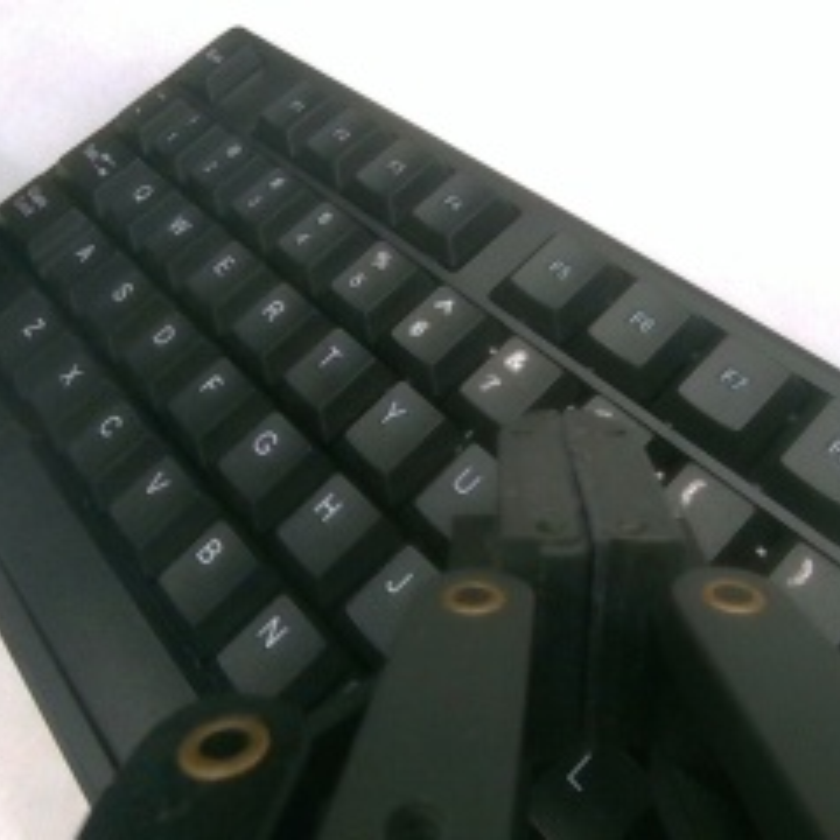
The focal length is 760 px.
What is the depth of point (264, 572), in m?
0.122
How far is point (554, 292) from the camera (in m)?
0.135
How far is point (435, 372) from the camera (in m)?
0.133
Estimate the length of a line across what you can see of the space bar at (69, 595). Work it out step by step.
Actual size ≈ 1.6 cm
Opposite edges: (32, 618), (110, 571)
Apparent size = √((110 - 32)² + (618 - 571)²) = 91 px
